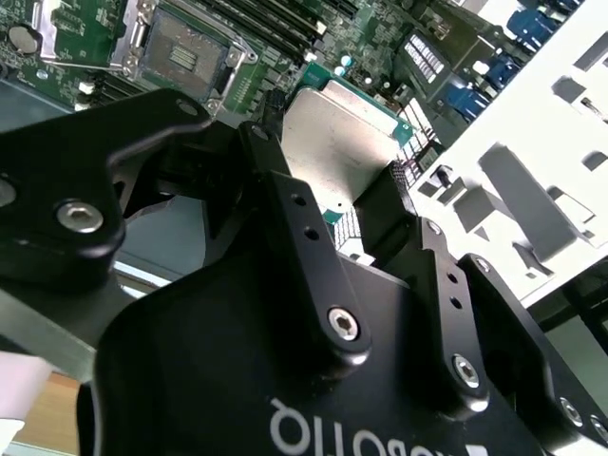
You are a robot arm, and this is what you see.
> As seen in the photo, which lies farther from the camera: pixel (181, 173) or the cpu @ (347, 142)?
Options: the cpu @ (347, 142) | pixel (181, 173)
the cpu @ (347, 142)
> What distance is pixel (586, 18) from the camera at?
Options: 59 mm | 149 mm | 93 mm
149 mm
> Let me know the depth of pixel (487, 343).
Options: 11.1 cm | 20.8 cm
11.1 cm
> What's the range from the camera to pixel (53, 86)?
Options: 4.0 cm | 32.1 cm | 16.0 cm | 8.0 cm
32.1 cm
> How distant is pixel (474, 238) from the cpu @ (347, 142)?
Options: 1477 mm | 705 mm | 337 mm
337 mm
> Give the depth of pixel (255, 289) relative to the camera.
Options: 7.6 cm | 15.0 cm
7.6 cm
